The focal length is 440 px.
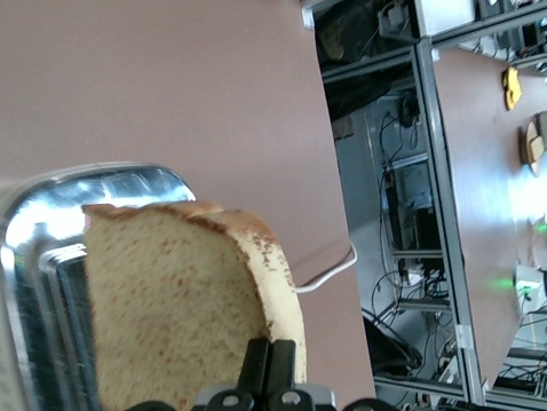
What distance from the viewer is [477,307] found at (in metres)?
1.417

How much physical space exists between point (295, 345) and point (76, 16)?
47.4 cm

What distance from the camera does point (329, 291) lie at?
795mm

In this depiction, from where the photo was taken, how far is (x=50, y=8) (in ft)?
1.541

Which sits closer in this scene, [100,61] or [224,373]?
[224,373]

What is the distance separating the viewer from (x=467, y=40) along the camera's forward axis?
130.2 cm

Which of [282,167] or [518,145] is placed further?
[518,145]

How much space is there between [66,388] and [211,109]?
427 millimetres

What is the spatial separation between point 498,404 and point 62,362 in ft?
5.163

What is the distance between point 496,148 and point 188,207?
1849 millimetres

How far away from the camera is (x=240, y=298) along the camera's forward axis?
0.520ft

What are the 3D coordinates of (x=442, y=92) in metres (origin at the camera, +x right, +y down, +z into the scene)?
(0.530, -0.356, 1.354)

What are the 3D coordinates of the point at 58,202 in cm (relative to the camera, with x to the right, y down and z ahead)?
(-13.1, -0.2, 27.8)

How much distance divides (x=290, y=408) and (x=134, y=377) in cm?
12.0

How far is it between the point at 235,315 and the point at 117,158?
396mm

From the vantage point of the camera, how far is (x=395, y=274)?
242.8 centimetres

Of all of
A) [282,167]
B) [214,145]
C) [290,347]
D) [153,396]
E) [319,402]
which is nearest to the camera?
[319,402]

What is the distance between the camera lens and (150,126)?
54.7 cm

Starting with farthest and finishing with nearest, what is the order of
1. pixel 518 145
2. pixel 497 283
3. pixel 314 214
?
pixel 518 145, pixel 497 283, pixel 314 214

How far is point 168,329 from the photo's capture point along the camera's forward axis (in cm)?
18.8

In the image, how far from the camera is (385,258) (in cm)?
235.1

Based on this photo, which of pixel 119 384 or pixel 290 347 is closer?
pixel 290 347

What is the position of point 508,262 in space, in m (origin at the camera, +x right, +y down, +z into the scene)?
(0.960, 0.234, 1.747)
